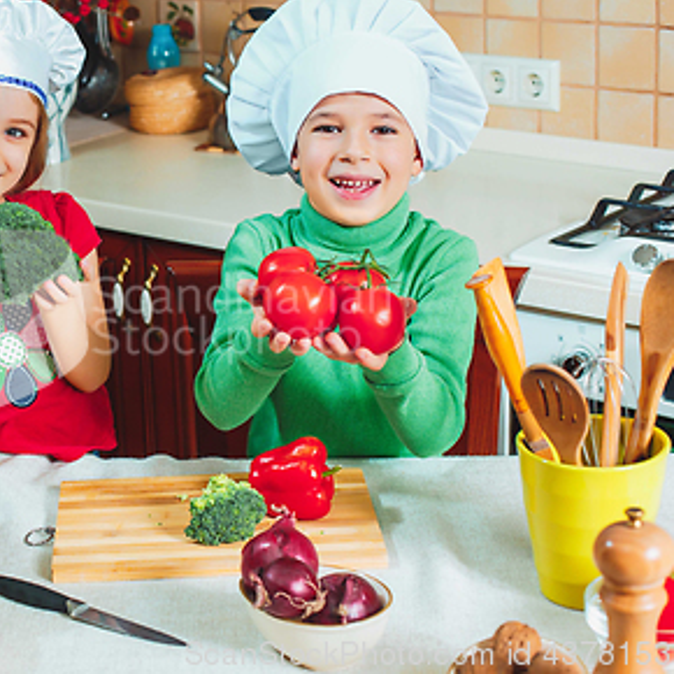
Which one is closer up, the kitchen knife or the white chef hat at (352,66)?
The kitchen knife
